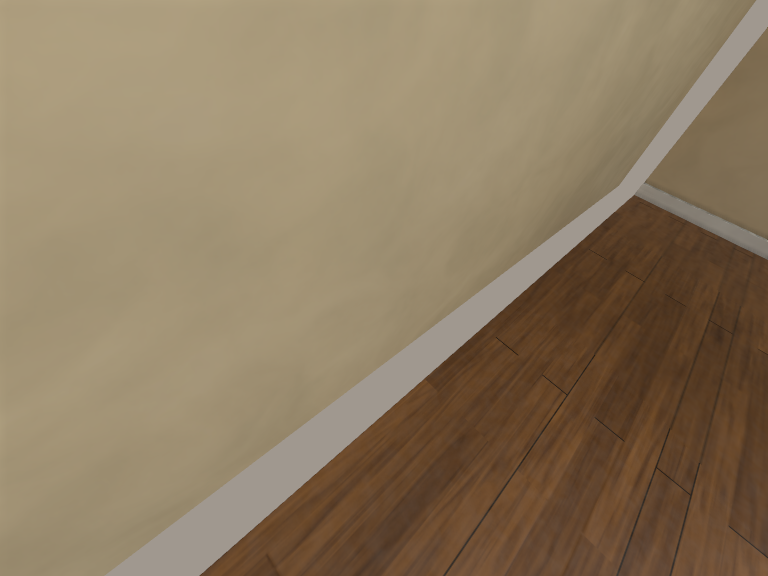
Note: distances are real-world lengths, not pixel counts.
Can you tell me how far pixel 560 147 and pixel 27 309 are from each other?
1.54m

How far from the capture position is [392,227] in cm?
79.7

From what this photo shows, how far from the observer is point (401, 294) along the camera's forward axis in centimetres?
109.6

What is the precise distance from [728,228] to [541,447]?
2.92m

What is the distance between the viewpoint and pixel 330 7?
0.39 meters

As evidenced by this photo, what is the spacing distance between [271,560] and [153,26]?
1207 millimetres

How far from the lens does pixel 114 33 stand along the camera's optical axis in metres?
0.28

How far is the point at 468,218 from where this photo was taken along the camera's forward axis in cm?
109.3

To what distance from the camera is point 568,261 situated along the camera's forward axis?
221.0 cm

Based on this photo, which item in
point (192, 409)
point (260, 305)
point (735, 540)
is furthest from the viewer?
point (735, 540)

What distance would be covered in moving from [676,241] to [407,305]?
270.9cm

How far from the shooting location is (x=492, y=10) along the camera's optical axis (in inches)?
22.91

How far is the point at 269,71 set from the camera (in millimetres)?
390

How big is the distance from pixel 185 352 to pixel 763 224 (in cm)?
400.5

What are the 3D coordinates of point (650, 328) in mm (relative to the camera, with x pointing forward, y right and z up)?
(1888, 1515, -230)

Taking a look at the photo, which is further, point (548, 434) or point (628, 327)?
point (628, 327)

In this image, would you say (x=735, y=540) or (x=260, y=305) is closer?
(x=260, y=305)

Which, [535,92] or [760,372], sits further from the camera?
[760,372]

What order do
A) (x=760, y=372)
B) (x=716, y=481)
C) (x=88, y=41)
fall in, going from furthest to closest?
(x=760, y=372), (x=716, y=481), (x=88, y=41)

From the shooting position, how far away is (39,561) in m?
0.65

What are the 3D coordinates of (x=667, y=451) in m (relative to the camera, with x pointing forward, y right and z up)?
(1.382, 1.179, -0.680)

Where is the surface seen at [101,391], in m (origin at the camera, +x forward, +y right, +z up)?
(0.505, -0.430, -0.157)

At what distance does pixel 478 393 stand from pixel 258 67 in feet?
4.50
